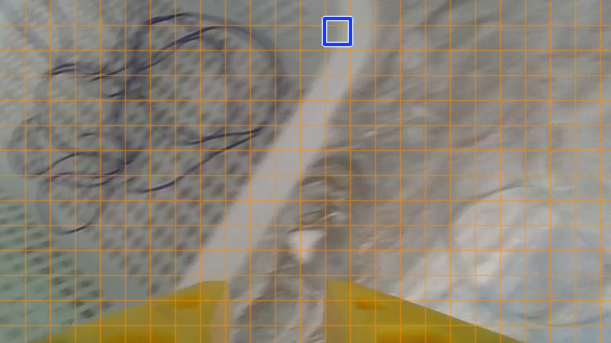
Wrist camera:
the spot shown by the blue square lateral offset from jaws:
Right 2.5 cm.
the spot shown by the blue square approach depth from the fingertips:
11.3 cm.
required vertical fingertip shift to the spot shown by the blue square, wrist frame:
Up 3.2 cm.
